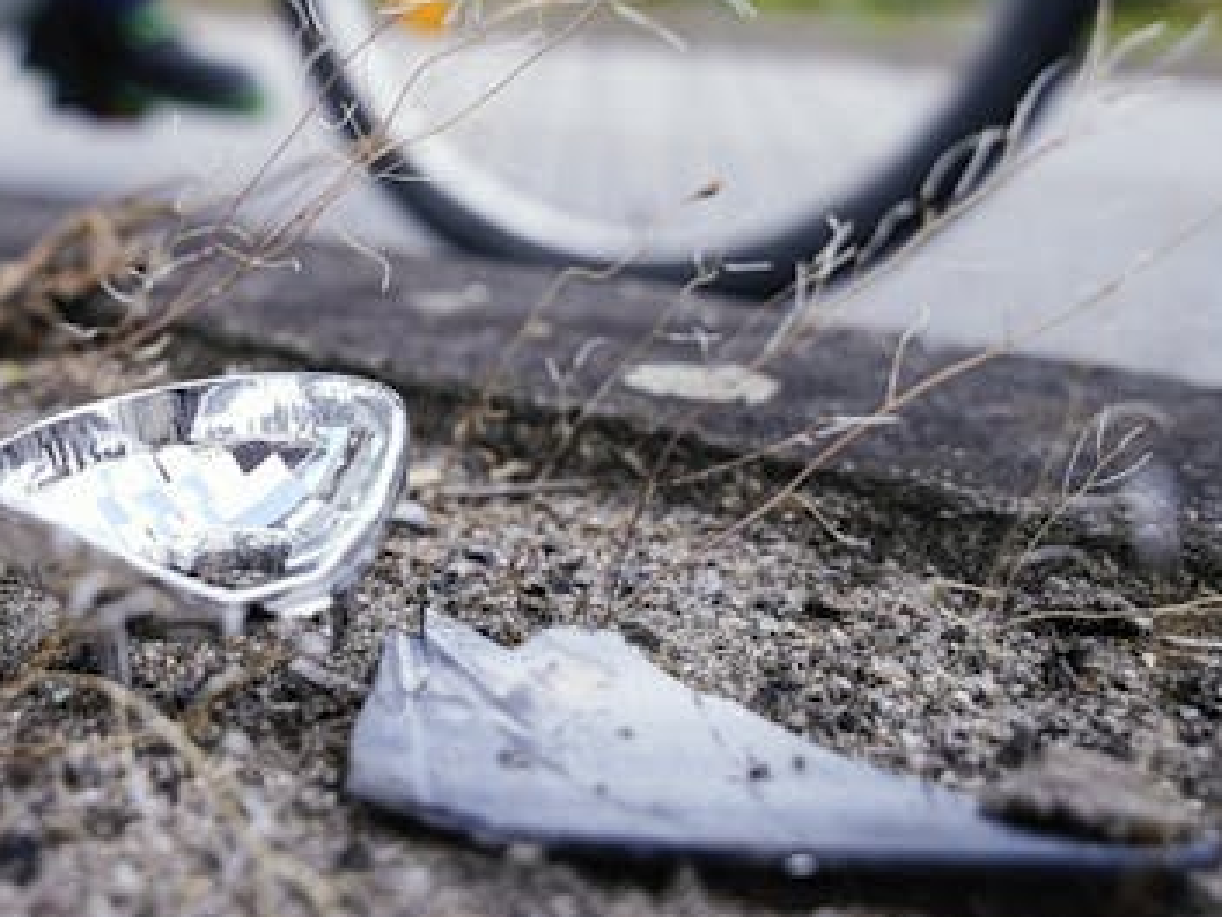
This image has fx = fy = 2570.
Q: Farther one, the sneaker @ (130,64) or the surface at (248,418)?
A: the sneaker @ (130,64)
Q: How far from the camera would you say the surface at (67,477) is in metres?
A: 1.35 m
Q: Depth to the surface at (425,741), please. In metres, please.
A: 1.26 m
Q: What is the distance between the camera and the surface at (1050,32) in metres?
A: 1.98 m
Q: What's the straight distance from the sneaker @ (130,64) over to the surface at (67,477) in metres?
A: 1.26 m
